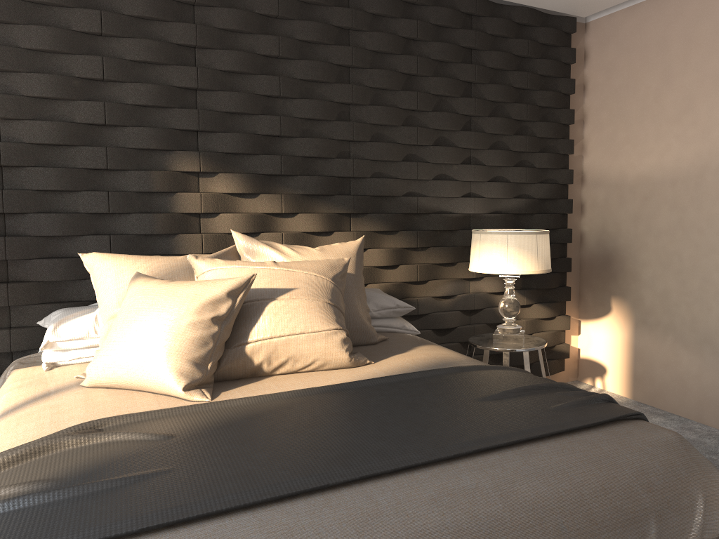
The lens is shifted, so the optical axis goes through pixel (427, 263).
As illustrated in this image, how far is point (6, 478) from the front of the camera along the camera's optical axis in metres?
1.40

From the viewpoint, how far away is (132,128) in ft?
9.33

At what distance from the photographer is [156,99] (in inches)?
113

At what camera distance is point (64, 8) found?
8.83ft

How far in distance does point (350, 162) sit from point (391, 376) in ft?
5.30

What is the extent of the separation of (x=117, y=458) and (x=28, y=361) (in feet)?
4.82

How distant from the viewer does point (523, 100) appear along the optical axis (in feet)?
13.0

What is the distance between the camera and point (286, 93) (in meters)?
3.17

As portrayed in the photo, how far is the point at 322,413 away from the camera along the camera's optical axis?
1.75m

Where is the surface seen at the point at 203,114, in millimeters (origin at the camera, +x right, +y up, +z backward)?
(-1080, 717, -2978)

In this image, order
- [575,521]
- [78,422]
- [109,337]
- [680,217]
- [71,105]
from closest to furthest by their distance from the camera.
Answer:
[575,521] → [78,422] → [109,337] → [71,105] → [680,217]

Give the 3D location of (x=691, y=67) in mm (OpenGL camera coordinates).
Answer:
(1504, 1116, -3509)

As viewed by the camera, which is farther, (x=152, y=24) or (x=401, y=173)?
(x=401, y=173)

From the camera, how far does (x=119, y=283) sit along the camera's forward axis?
2.33 m

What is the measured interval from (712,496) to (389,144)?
2432 mm

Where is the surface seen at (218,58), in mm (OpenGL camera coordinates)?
(-1016, 998, -3010)

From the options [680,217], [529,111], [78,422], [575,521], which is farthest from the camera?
[529,111]

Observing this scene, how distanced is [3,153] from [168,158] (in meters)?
0.65

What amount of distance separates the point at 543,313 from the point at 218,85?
243cm

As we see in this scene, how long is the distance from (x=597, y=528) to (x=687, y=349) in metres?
2.44

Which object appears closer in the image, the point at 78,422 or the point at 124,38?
the point at 78,422

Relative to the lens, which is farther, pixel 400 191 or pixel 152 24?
pixel 400 191

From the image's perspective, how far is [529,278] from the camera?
4.08 metres
